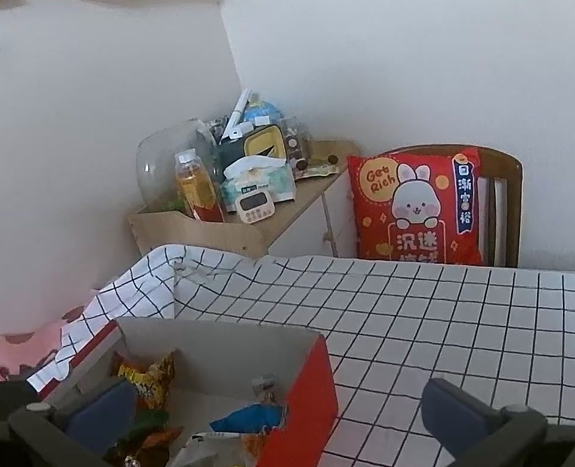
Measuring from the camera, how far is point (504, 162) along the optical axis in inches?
40.48

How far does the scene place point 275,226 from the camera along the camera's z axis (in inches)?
34.81

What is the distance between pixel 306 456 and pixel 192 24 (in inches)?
45.12

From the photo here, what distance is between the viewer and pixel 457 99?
1091mm

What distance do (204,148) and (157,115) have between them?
168 mm

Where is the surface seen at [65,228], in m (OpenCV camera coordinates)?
(-0.445, -0.019, 0.816)

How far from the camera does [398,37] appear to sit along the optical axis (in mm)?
1086

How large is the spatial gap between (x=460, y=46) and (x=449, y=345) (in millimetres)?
857

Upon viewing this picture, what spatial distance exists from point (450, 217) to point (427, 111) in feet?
0.985

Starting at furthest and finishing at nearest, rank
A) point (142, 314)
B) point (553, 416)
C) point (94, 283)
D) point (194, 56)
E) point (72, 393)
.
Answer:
point (194, 56) > point (94, 283) > point (142, 314) > point (72, 393) > point (553, 416)

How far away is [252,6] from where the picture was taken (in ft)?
3.972

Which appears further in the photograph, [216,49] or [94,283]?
[216,49]

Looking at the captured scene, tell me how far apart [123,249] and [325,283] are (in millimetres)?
498

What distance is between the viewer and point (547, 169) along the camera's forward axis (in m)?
1.045

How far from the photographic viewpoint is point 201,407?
0.486 meters

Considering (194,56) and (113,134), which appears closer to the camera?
(113,134)

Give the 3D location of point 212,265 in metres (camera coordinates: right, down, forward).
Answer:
(-0.142, 0.059, 0.828)

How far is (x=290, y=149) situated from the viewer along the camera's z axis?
4.022 feet

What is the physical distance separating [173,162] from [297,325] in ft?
1.597

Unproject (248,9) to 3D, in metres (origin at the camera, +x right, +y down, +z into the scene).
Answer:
(-0.114, -0.682, 1.220)

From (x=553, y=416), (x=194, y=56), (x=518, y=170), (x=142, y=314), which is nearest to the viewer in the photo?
(x=553, y=416)

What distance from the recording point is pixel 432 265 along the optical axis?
0.668 m

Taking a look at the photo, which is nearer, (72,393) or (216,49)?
(72,393)
